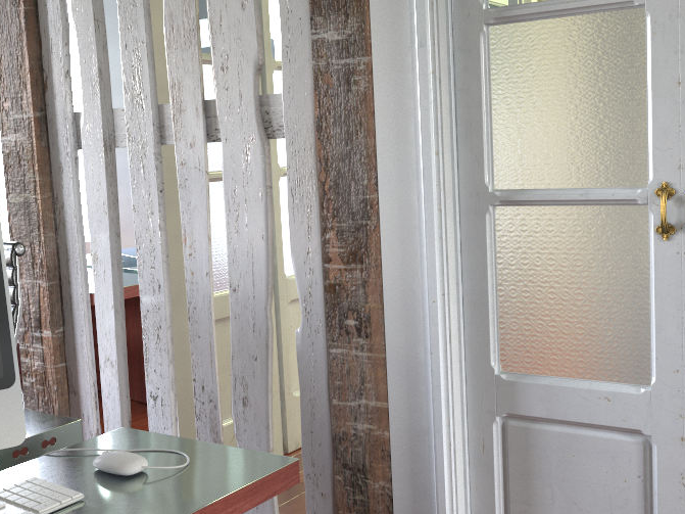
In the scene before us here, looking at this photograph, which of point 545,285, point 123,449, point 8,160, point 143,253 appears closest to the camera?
point 123,449

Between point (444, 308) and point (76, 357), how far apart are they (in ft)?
4.69

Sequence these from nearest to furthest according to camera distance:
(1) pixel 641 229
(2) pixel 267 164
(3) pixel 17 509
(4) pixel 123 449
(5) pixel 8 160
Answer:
(3) pixel 17 509 → (4) pixel 123 449 → (1) pixel 641 229 → (2) pixel 267 164 → (5) pixel 8 160

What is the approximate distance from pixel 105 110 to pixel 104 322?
66cm

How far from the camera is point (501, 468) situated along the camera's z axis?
216cm

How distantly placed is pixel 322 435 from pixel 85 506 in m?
1.14

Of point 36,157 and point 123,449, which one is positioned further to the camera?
point 36,157

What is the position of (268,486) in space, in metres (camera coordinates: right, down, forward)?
(-0.12, 0.36, 1.44)

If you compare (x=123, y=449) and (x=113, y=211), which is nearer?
(x=123, y=449)

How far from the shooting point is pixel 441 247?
210cm

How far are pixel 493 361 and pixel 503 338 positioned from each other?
0.20 feet

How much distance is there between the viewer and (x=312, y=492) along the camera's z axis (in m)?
2.49

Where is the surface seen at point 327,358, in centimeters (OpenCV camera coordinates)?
(-4, 27, 241)

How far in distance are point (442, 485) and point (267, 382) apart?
2.02 feet

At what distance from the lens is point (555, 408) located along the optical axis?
204 centimetres

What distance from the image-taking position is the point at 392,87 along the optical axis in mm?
2135

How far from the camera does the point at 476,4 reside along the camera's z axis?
2.03m

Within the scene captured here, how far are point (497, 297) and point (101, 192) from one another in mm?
1355

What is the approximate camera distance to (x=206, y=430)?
2.70 m

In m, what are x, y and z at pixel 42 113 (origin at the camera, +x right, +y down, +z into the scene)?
(-0.95, -0.45, 2.94)

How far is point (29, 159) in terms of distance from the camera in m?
2.95

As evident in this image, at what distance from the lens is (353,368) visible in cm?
230

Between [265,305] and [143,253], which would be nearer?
[265,305]
